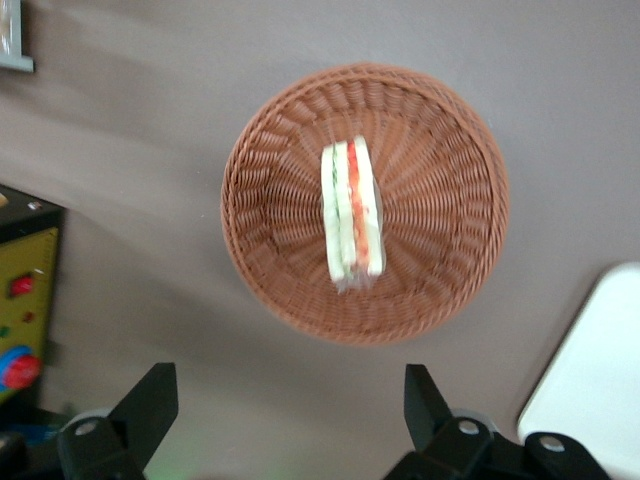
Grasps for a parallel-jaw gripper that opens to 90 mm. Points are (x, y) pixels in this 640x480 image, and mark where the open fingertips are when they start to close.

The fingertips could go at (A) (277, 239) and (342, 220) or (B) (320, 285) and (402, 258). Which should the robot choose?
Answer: B

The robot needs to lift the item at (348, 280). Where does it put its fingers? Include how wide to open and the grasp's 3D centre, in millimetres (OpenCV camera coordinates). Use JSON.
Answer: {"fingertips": [[309, 230], [397, 214]], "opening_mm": 82, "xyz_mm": [27, -21, 355]}

